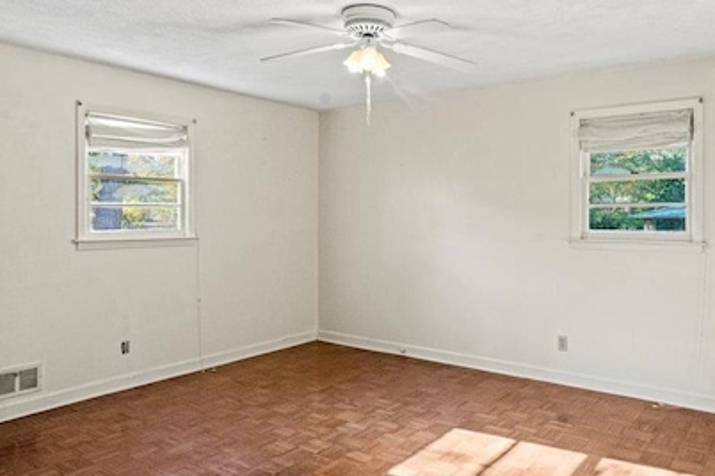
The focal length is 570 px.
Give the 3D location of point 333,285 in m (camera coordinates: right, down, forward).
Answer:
(-0.23, 0.49, 6.10)

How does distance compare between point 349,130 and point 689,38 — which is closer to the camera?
point 689,38

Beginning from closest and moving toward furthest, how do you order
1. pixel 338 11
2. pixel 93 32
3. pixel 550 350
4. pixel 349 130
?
pixel 338 11 < pixel 93 32 < pixel 550 350 < pixel 349 130

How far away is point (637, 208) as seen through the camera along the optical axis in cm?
406

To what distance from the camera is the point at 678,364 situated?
382 centimetres

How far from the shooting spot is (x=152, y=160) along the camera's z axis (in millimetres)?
4887

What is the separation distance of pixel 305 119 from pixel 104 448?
359 centimetres

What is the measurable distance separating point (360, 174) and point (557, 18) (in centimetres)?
303

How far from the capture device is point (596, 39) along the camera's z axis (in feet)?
11.1

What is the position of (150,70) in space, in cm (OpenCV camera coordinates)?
(-156, -129, 458)

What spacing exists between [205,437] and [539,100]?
343cm

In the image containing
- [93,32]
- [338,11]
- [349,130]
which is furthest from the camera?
[349,130]

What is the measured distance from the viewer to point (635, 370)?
4.03m

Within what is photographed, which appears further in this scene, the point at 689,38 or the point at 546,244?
the point at 546,244

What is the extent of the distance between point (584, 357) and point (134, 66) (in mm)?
4067

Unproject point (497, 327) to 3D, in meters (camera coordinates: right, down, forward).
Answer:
(1.20, 0.77, 4.81)

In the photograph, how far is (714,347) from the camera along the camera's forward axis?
366 centimetres

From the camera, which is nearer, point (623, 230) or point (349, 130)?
point (623, 230)

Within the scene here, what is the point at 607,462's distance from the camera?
300 centimetres

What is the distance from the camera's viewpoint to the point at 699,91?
368 centimetres

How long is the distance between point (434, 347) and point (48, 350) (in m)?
3.00

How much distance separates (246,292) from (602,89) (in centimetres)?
360

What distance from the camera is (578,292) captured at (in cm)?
431
